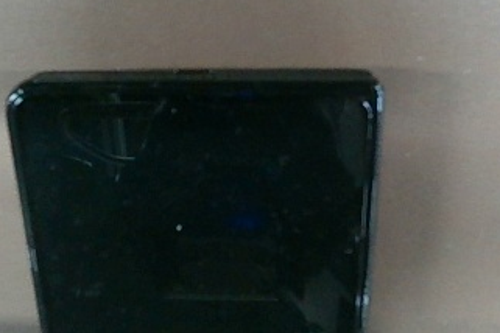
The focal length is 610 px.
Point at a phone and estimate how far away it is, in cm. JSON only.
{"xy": [197, 201], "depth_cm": 11.9}
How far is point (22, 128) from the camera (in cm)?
11.6
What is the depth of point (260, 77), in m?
0.117
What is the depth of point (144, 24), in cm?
12.8
